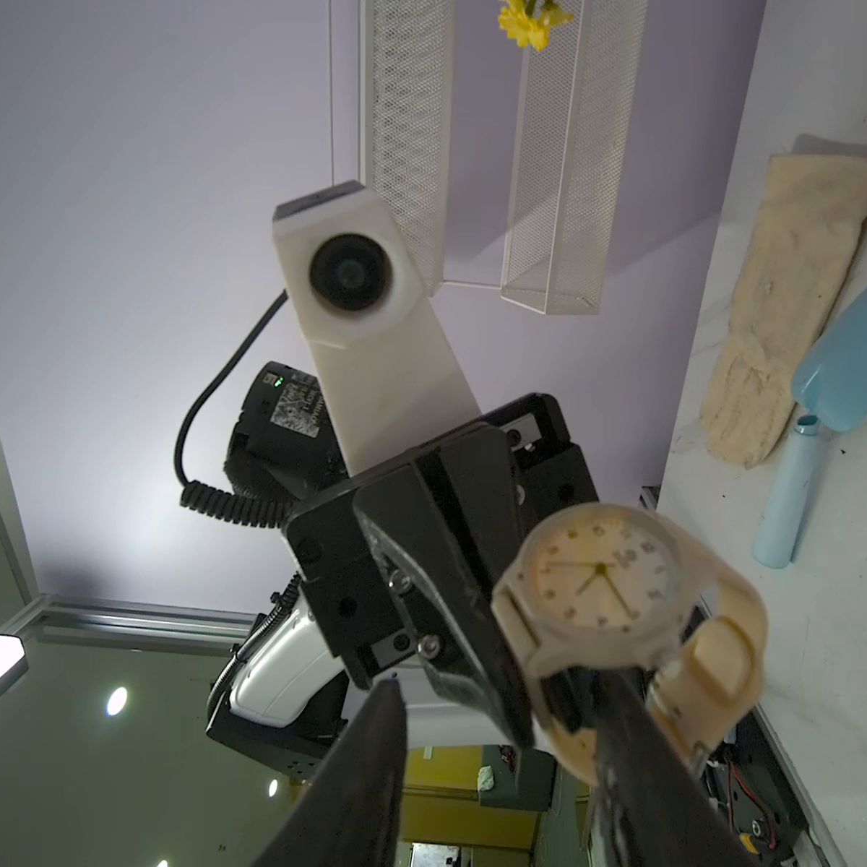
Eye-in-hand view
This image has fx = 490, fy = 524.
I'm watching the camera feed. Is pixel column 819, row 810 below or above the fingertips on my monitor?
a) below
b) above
a
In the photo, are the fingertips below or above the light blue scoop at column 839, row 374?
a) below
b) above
a
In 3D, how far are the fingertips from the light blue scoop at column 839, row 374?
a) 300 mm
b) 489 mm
a
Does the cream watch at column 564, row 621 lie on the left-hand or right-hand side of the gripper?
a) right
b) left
a
